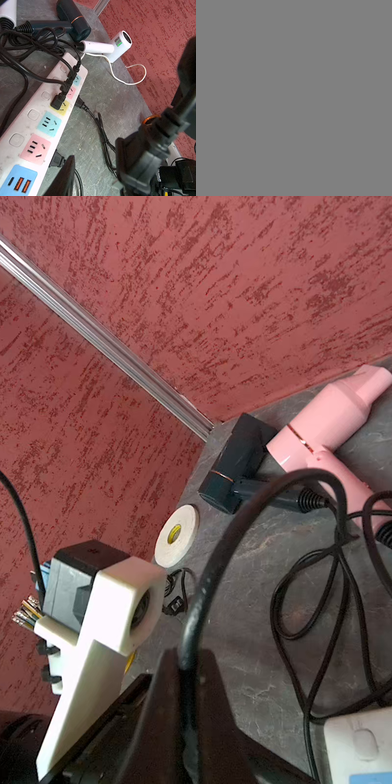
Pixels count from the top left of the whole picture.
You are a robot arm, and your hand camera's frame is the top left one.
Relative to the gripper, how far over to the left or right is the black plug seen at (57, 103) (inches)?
2.9 in to the left.
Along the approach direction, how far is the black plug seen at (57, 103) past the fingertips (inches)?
4.9 in.
